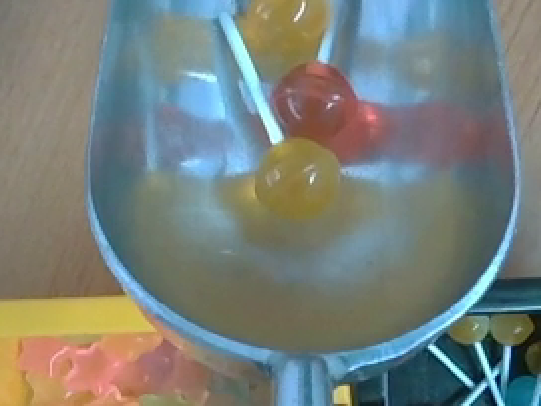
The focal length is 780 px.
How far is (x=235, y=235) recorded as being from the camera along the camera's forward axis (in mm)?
113

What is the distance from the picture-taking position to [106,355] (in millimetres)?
271

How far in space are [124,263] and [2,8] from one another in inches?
8.73

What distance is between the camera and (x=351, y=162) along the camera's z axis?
0.118 meters

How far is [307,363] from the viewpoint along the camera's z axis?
0.085 m

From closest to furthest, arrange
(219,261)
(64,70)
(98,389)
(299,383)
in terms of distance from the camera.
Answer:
(299,383) → (219,261) → (98,389) → (64,70)

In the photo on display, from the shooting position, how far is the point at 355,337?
0.100 metres

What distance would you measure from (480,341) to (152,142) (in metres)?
0.194

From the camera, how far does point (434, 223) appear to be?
109mm

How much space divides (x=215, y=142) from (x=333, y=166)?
0.018 m

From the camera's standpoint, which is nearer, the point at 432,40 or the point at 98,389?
the point at 432,40

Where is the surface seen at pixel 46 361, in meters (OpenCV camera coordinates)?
(-0.077, 0.055, 0.272)

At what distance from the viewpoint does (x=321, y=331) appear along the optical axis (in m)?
0.102

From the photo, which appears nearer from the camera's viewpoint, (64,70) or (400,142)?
(400,142)

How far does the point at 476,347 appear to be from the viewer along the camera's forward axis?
10.87 inches

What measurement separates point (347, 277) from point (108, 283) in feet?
0.633

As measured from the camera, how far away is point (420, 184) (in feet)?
0.371

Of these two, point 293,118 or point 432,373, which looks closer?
point 293,118

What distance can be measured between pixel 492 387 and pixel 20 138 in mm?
194

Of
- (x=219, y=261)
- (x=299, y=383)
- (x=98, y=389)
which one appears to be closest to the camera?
(x=299, y=383)

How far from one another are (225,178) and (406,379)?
0.187m

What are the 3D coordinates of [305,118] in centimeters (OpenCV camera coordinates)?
(0.5, -1.3, 12.0)

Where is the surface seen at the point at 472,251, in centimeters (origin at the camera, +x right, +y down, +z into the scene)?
(2.7, 0.6, 10.2)
